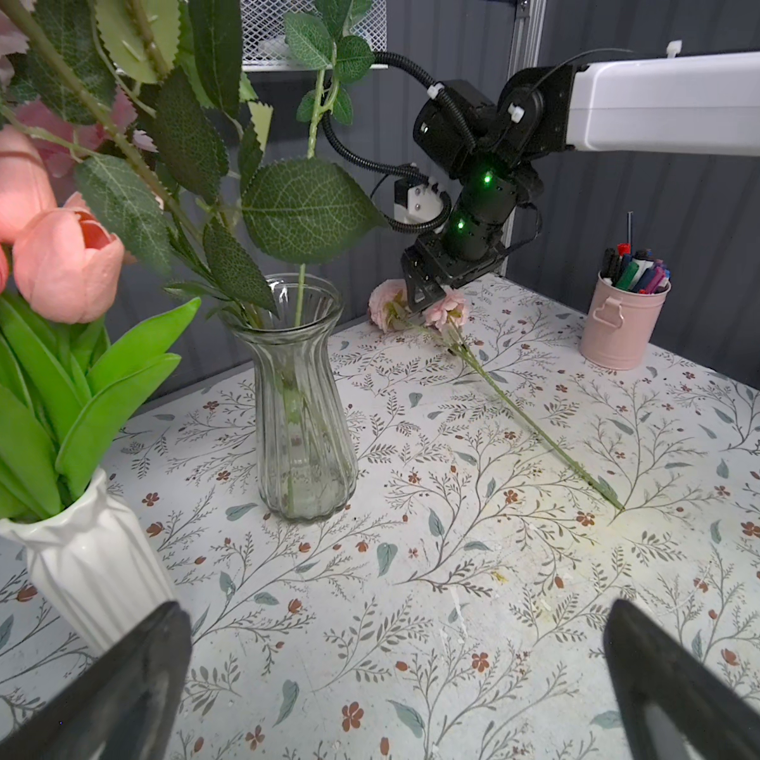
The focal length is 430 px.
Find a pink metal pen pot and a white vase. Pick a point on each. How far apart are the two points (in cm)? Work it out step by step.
Pink metal pen pot: at (622, 315), depth ~ 58.5 cm
White vase: at (94, 565), depth ~ 24.2 cm
Offset across the image ~ 51.9 cm
Depth offset = 58.5 - 24.2 = 34.3 cm
Total distance = sqrt(offset across the image**2 + depth offset**2) = sqrt(51.9**2 + 34.3**2) = 62.2 cm
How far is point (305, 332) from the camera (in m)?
0.310
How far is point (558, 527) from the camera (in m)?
0.429
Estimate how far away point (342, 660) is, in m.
0.335
